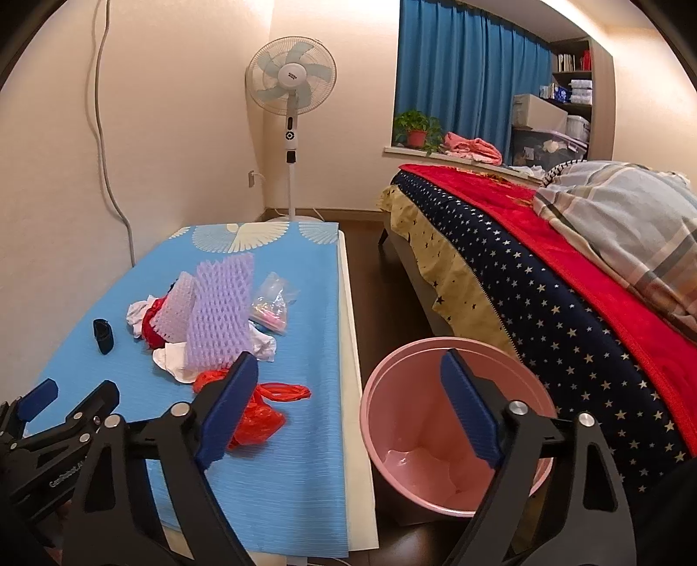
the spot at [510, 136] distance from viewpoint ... 1867 millimetres
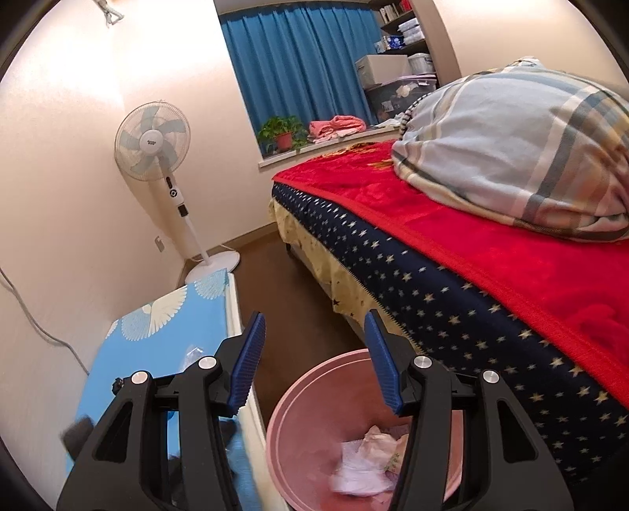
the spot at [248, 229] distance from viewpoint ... 1624 millimetres
